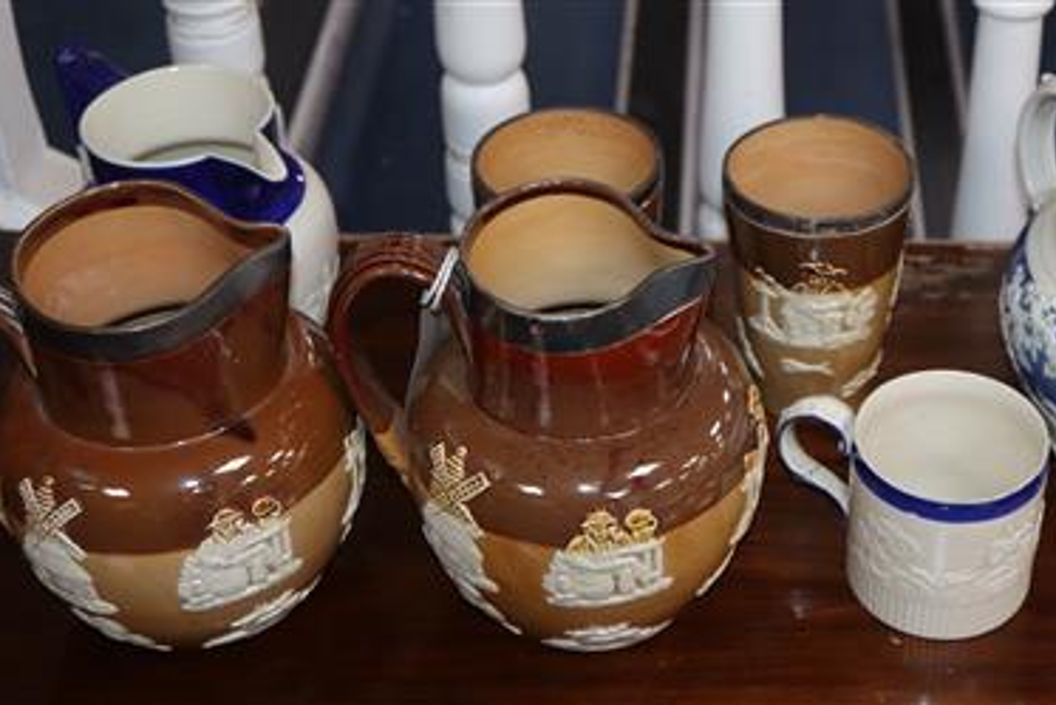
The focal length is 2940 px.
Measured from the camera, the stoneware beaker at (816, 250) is 115 cm away.
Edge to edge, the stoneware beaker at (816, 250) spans 7 cm.
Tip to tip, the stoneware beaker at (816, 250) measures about 11 cm.
